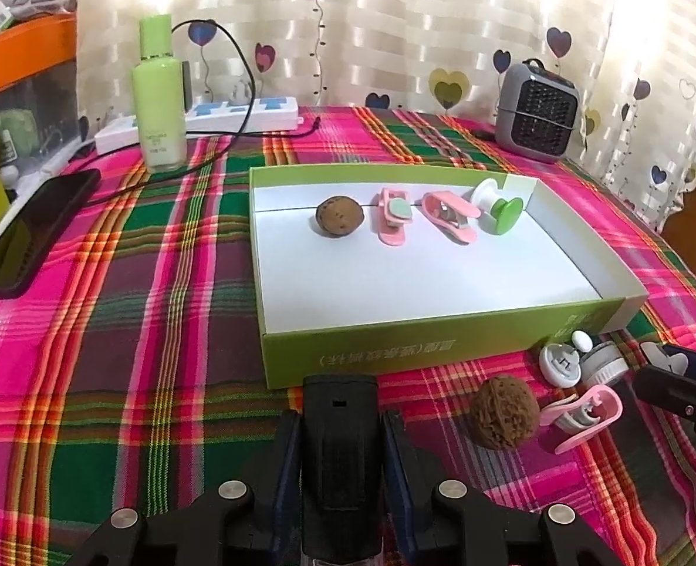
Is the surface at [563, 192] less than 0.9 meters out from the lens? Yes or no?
yes
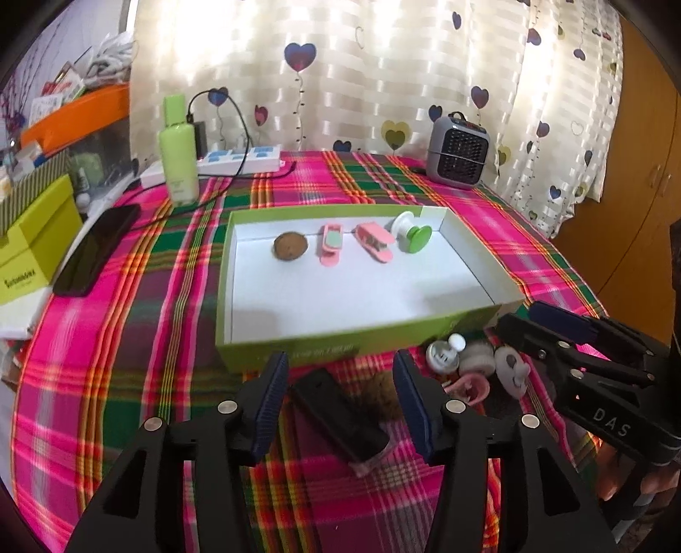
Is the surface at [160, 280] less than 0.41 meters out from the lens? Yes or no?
yes
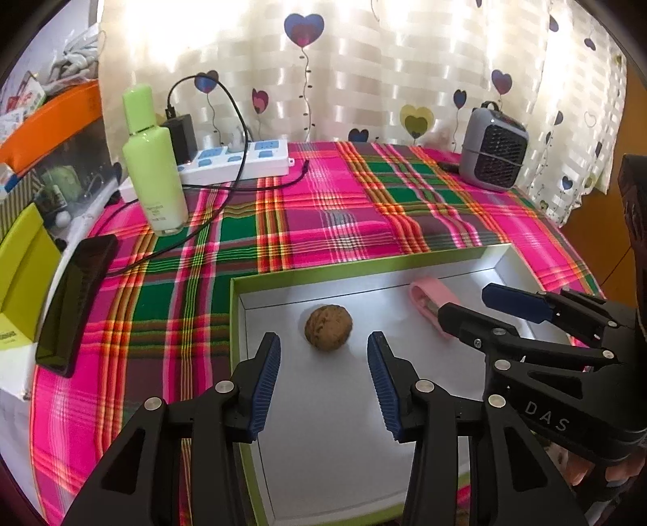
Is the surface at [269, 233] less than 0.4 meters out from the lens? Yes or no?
yes
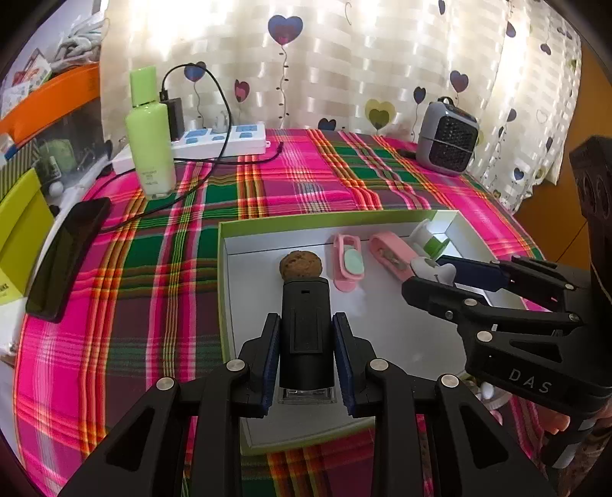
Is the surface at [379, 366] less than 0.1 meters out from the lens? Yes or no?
yes
